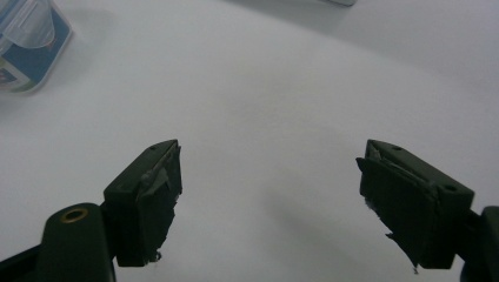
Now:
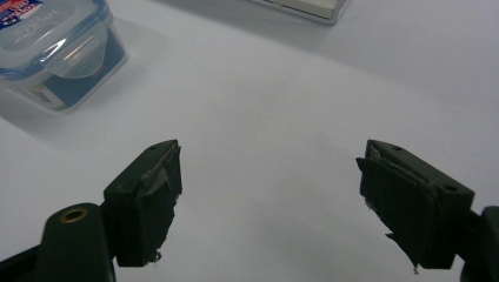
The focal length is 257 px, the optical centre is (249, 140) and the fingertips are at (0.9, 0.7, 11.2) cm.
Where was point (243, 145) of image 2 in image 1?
[244, 138]
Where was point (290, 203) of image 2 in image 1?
[292, 200]
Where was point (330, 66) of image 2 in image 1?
[344, 50]
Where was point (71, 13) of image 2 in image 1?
out of view
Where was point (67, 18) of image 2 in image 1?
out of view
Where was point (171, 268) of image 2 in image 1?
[170, 262]
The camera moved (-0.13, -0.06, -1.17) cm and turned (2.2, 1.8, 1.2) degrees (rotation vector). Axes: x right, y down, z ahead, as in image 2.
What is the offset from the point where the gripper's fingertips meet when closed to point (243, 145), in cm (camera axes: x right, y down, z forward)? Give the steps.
Match in image 1: (244, 138)
Lens distortion: small
With the camera's turn undone = (244, 138) rotated by (-2.2, -1.8, -1.2) degrees = (236, 148)
Parallax in x = 236 - 243 = -7 px, too small to triangulate
Depth: about 17.8 cm
Right of the camera = (x - centre x) * depth / focal length = (243 - 249) * 17.8 / 257 = -0.4 cm
Down from the camera = (y - centre y) * depth / focal length = (145 - 140) * 17.8 / 257 = 0.3 cm
From the fingertips = (right, down, depth) - fingertips = (-0.4, 0.3, 17.8) - (0.9, 0.7, 11.2) = (-1.3, -0.4, 6.6) cm
Is that point where the fingertips would close? no
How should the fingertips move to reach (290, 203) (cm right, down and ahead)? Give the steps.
Match in image 1: (292, 200)
Lens distortion: small
With the camera's turn undone = (292, 200) rotated by (-2.2, -1.8, -1.2) degrees = (285, 209)
Parallax in y = 209 - 203 = 6 px, too small to triangulate
Depth: about 15.8 cm
Right of the camera = (x - centre x) * depth / focal length = (290 - 249) * 15.8 / 257 = 2.5 cm
Down from the camera = (y - centre y) * depth / focal length = (203 - 140) * 15.8 / 257 = 3.9 cm
From the fingertips = (right, down, depth) - fingertips = (2.5, 3.9, 15.8) - (0.9, 0.7, 11.2) = (1.6, 3.2, 4.6) cm
Is that point where the fingertips would close? no
